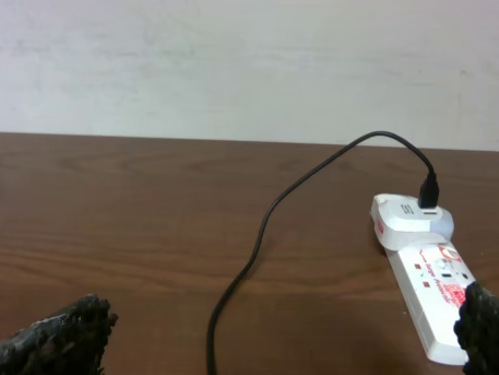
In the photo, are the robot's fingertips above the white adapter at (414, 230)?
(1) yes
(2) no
(2) no

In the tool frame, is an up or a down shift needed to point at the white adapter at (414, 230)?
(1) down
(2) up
(1) down

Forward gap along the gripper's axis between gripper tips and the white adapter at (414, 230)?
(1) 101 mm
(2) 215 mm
(2) 215 mm

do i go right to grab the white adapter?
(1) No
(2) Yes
(2) Yes

